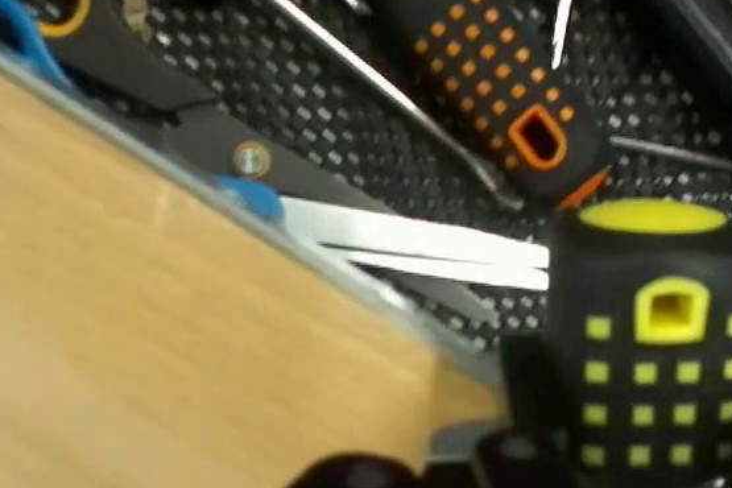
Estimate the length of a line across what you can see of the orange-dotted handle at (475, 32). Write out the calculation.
Physical size ~ 3.5 cm
Edge pixels: (424, 73), (504, 9)
Size in pixels = sqrt((504 - 424)**2 + (73 - 9)**2) = 102 px
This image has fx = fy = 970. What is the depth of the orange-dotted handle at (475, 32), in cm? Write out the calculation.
Distance from the camera = focal length * physical size / size in pixels = 970 * 3.5 / 102 = 33.3 cm
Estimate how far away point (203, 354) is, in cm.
17.3
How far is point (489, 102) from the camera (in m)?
0.331
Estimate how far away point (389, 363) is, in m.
0.176
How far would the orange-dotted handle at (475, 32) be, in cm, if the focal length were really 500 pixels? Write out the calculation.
Distance from the camera = focal length * physical size / size in pixels = 500 * 3.5 / 102 = 17.2 cm
